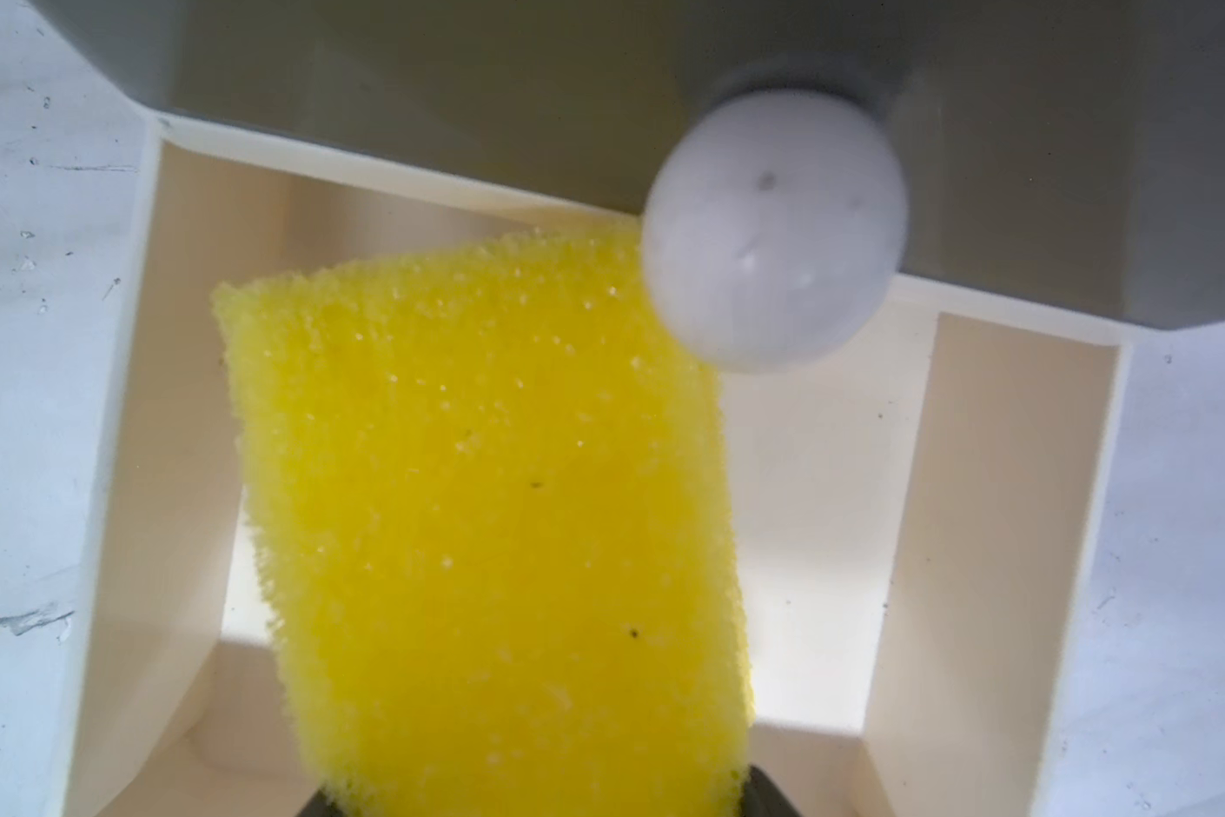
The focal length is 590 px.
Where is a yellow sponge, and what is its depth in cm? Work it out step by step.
Location: (497, 540)
Edge pixels: (281, 668), (741, 598)
Apparent size = sqrt((741 - 281)^2 + (668 - 598)^2) = 465 px
Physical size: about 6.5 cm
Distance from the camera = focal length * physical size / apparent size = 590 * 6.5 / 465 = 8.2 cm
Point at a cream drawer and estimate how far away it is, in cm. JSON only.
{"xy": [155, 494], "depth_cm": 12.0}
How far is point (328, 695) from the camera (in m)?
0.08
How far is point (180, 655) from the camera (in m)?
0.14
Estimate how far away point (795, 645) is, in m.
0.17
